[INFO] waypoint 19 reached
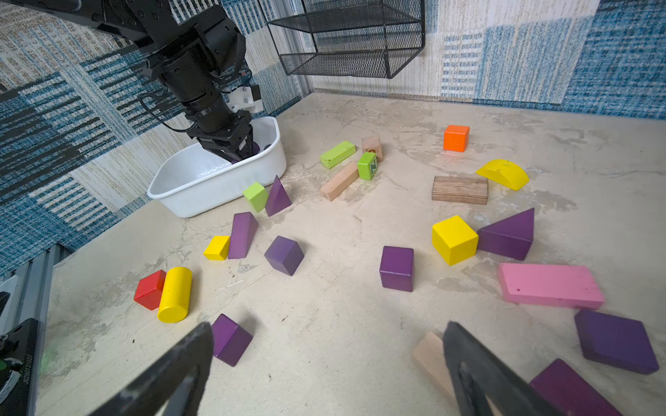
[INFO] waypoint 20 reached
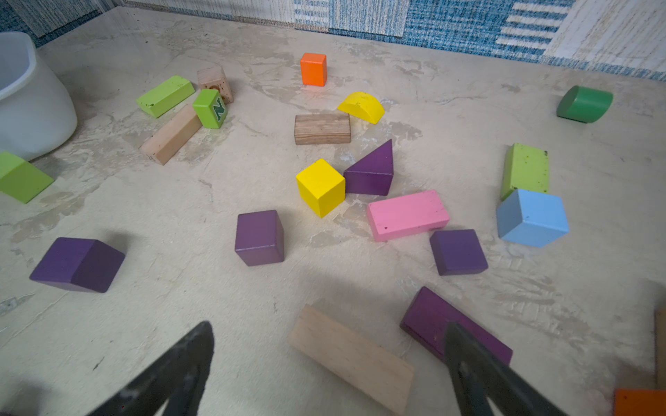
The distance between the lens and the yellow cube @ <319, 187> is 7.5 inches.
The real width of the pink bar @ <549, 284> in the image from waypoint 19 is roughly 1.3 inches.
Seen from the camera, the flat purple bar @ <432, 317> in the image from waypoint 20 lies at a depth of 6.0 inches.
